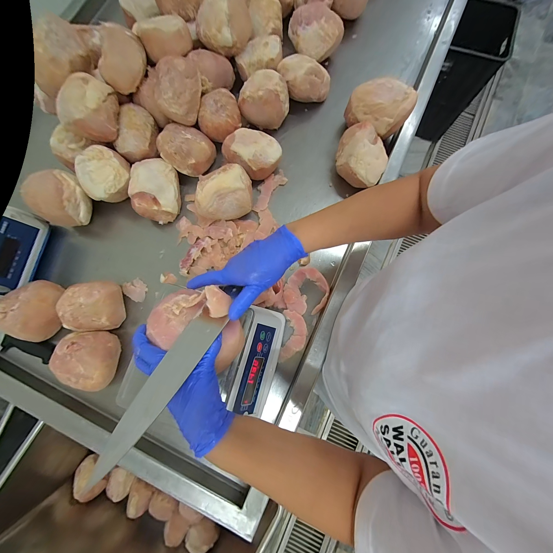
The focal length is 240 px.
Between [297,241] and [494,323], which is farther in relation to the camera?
[297,241]

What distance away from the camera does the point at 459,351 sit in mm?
181

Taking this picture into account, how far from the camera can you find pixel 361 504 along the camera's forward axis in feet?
0.827

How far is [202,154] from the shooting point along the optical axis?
57.8cm

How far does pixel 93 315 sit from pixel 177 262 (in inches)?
7.93

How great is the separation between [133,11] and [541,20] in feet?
8.417

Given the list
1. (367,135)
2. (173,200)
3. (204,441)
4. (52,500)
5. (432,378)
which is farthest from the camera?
(52,500)

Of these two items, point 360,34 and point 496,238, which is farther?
point 360,34

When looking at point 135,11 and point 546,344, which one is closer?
point 546,344

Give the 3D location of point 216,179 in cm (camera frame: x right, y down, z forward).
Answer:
(-12.9, -20.9, 51.1)

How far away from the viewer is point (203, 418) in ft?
0.819

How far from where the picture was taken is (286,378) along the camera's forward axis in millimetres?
703

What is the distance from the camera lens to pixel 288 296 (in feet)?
1.765

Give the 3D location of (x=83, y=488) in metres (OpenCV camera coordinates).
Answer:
(-0.738, 0.809, 0.906)

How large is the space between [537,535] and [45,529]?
1347 millimetres

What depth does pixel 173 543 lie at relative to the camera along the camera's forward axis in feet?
2.970

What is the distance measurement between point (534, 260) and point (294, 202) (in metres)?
0.491

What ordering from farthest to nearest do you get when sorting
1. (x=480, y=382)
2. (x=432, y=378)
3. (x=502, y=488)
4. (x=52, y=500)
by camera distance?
(x=52, y=500) > (x=432, y=378) > (x=480, y=382) > (x=502, y=488)

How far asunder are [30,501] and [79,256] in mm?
966

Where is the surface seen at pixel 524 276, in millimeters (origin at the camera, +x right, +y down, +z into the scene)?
(174, 0, 167)

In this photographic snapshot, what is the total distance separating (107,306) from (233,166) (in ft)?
1.307

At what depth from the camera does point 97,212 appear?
616mm

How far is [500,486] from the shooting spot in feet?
0.458
